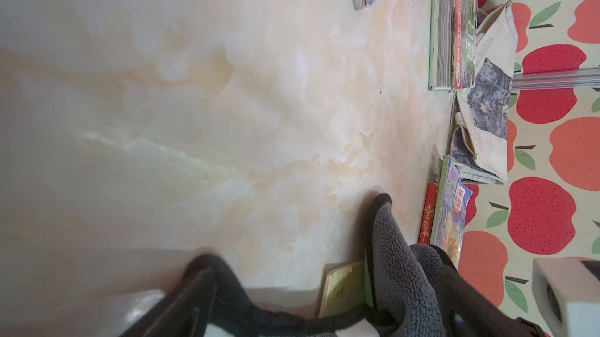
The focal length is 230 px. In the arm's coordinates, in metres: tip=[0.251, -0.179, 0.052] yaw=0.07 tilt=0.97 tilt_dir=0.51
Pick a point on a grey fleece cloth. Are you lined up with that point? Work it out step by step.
Grey fleece cloth: at (405, 266)
Spot straight below the gripper: (262, 244)
Error right in the picture ≈ 0.080 m
Error up in the picture ≈ -0.034 m
Picture right, in the arm's axes = (cos(yaw), sin(yaw)) = (cos(0.07), sin(0.07)) = (0.998, 0.070)
Picture up, in the arm's axes = (-sin(yaw), cos(yaw)) = (-0.070, 0.998)
Move = error right × picture right + error up × picture up = 0.080 × (0.998, 0.070) + (-0.034) × (-0.070, 0.998) = (0.082, -0.028) m
Target = tip + move = (0.251, -0.179) + (0.082, -0.028) = (0.333, -0.207) m
Distance to move = √(0.082² + (-0.028)²) = 0.087 m
Lined up (within 0.02 m)? 0.087 ≥ 0.02, so no
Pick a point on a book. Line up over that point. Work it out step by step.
Book: at (453, 27)
Spot straight below the gripper: (262, 244)
Error right in the picture ≈ 0.306 m
Error up in the picture ≈ 0.179 m
Picture right, in the arm's axes = (cos(yaw), sin(yaw)) = (cos(0.07), sin(0.07)) = (0.998, 0.070)
Picture up, in the arm's axes = (-sin(yaw), cos(yaw)) = (-0.070, 0.998)
Move = error right × picture right + error up × picture up = 0.306 × (0.998, 0.070) + 0.179 × (-0.070, 0.998) = (0.293, 0.200) m
Target = tip + move = (0.251, -0.179) + (0.293, 0.200) = (0.544, 0.021) m
Distance to move = √(0.293² + 0.200²) = 0.355 m
Already lined up (within 0.02 m)? 0.355 ≥ 0.02, so no
